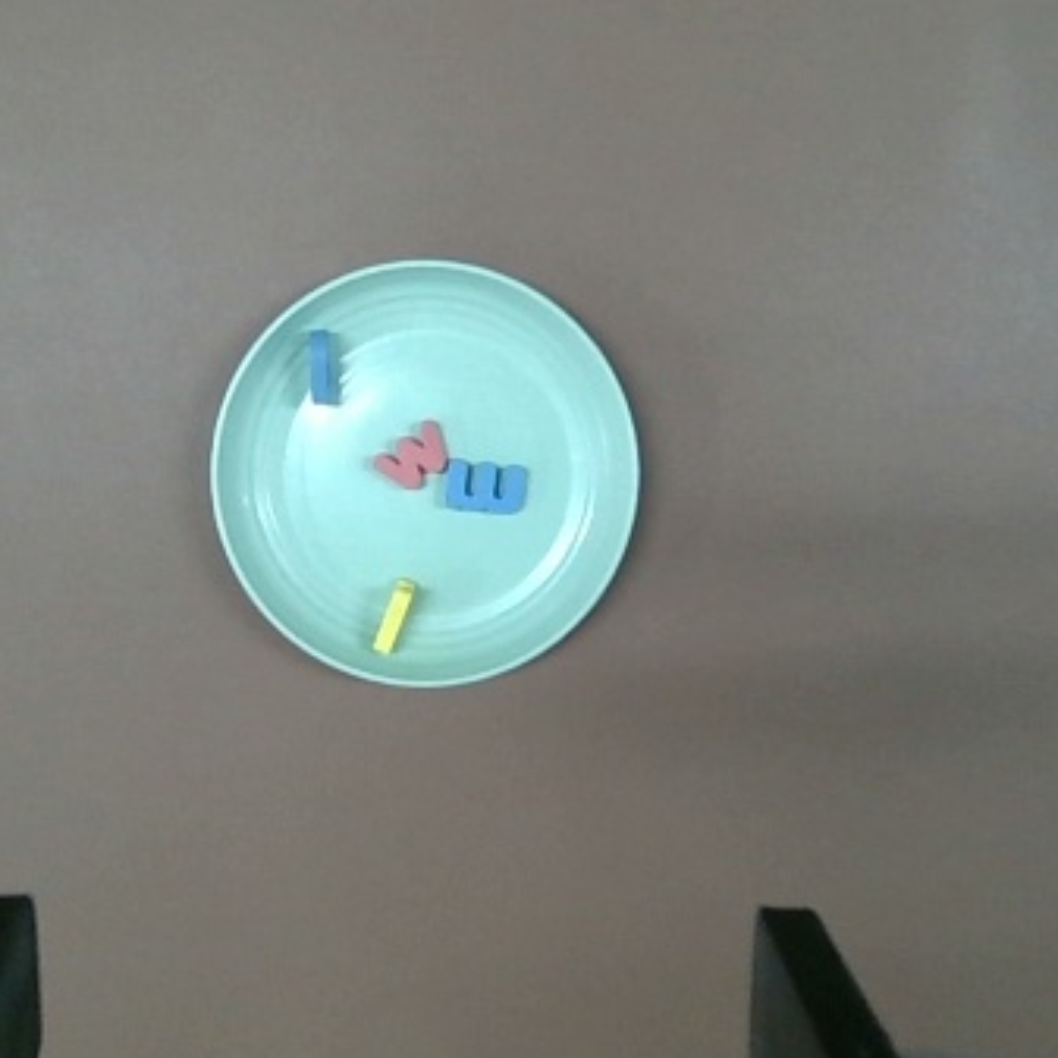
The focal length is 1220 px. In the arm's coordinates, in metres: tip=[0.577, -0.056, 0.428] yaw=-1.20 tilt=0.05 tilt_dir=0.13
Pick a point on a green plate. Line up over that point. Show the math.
Green plate: at (447, 343)
Going straight down, the gripper lands at: (445, 596)
Offset right in the image ≈ 0.003 m
Offset up in the image ≈ 0.122 m
Image right, in the arm's axes = (cos(yaw), sin(yaw)) = (cos(-1.20), sin(-1.20)) = (0.362, -0.932)
Image up, in the arm's axes = (-sin(yaw), cos(yaw)) = (0.932, 0.362)
Move = offset right × image right + offset up × image up = 0.003 × (0.362, -0.932) + 0.122 × (0.932, 0.362) = (0.115, 0.041) m
New position = tip + move = (0.577, -0.056) + (0.115, 0.041) = (0.692, -0.015) m
Distance to move = √(0.115² + 0.041²) = 0.122 m
Already lined up (within 0.02 m)? 0.122 ≥ 0.02, so no
